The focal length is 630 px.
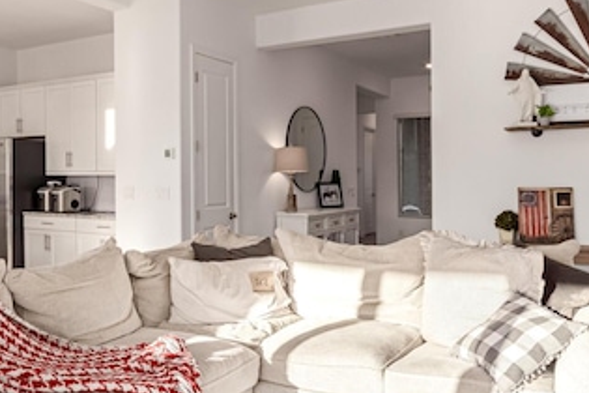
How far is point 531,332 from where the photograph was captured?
8.04ft

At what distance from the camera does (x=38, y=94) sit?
6.63m

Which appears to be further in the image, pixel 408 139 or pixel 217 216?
pixel 408 139

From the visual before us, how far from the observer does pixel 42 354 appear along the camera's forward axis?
2.36m

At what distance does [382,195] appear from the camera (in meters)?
9.49

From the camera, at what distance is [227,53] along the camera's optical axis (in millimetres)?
5406

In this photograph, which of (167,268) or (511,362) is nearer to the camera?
(511,362)

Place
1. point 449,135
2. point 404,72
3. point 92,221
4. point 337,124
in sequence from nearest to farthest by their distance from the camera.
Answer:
point 449,135 → point 92,221 → point 337,124 → point 404,72

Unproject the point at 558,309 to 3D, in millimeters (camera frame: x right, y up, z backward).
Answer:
(1120, -481, -2749)

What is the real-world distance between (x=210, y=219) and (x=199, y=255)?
6.10 feet

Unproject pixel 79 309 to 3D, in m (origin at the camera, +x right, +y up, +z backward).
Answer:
(-0.95, -0.50, -2.74)

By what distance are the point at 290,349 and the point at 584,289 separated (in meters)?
1.29

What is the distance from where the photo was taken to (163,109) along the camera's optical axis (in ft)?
16.2

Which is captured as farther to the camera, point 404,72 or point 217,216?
point 404,72

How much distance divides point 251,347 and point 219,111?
287 centimetres

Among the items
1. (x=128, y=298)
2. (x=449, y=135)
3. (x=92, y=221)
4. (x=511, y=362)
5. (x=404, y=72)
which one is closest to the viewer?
(x=511, y=362)

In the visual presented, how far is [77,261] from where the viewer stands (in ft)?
9.83

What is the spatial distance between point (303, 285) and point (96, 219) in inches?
128

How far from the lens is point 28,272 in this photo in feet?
8.76

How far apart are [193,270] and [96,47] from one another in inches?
172

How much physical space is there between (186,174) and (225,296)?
190cm

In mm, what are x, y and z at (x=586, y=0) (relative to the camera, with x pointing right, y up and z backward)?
(2055, 1384, -4507)

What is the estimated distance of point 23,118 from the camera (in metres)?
6.75
